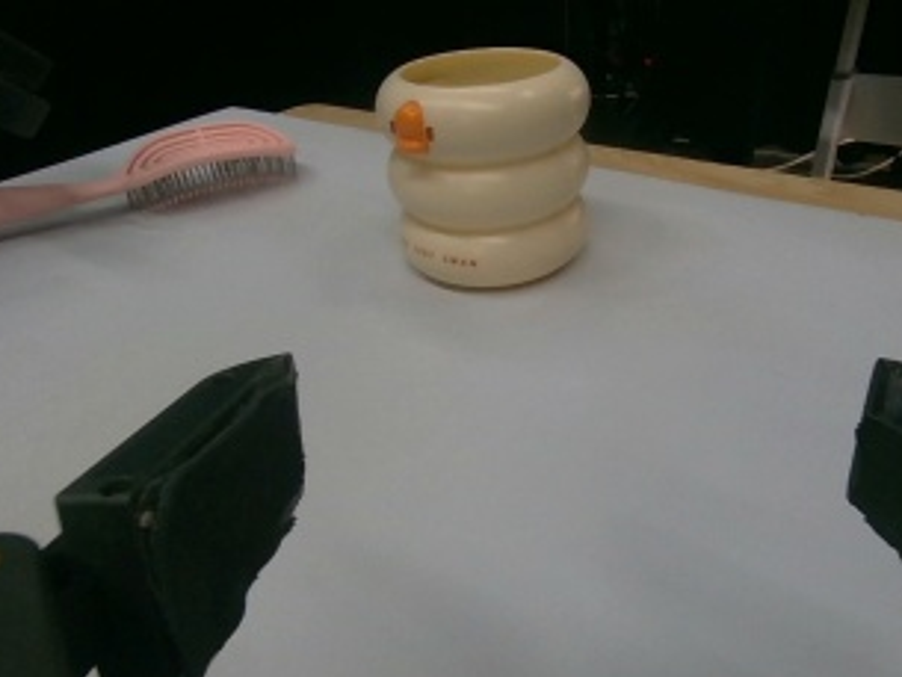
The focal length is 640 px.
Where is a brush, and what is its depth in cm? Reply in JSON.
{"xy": [137, 169], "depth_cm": 43.5}
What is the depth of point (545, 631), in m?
0.178
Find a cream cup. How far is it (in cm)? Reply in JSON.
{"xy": [486, 164], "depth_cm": 28.4}
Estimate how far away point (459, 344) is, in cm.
29.2
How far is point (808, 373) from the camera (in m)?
0.259
